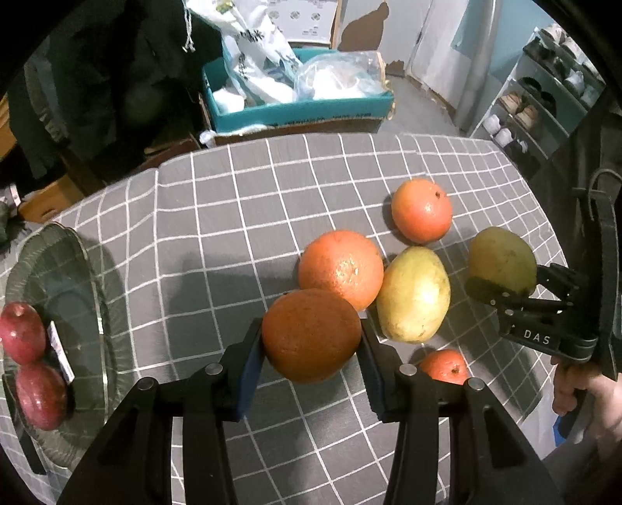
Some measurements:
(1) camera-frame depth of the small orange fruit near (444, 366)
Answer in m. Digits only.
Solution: 0.149
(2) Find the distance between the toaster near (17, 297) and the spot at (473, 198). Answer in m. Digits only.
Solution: Toaster not found
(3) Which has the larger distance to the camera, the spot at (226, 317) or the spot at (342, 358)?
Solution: spot at (226, 317)
